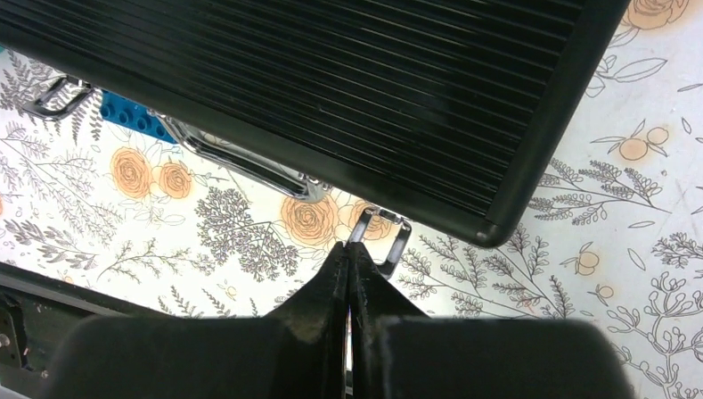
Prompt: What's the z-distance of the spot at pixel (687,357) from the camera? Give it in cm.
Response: 20.0 cm

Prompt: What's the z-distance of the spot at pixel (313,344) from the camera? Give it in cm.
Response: 4.3 cm

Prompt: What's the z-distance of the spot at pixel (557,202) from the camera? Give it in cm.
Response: 20.1 cm

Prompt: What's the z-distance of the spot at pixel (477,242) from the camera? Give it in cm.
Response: 15.5 cm

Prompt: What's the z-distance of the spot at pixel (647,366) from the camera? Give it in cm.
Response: 20.7 cm

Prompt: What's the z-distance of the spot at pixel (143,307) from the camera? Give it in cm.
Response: 32.1 cm

